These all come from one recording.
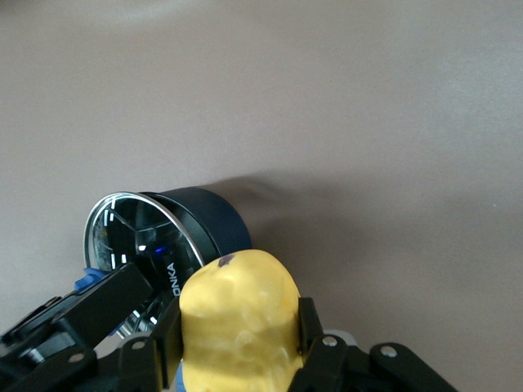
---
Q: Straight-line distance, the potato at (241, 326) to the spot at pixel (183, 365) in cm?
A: 3.5 cm
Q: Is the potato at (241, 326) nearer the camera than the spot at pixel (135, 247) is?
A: yes
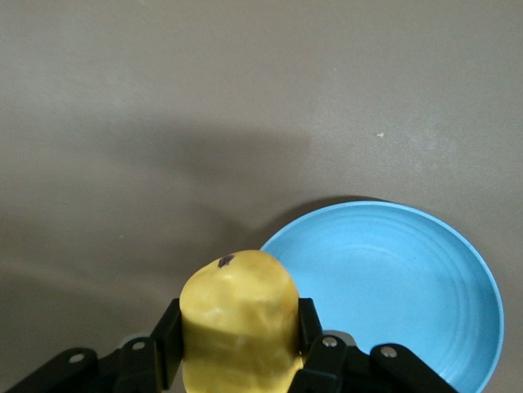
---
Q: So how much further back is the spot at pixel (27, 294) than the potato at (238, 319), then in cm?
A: 16.7 cm
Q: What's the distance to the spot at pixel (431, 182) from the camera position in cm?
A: 23.4 cm
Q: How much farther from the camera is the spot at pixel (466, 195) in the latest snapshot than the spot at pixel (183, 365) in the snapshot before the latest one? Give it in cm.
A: 9.6 cm
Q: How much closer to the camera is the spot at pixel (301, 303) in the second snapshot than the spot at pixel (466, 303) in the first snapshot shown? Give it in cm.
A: 15.5 cm
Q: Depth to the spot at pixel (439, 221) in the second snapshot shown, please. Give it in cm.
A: 21.4 cm
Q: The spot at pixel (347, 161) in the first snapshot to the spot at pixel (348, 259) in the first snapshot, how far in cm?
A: 10.4 cm
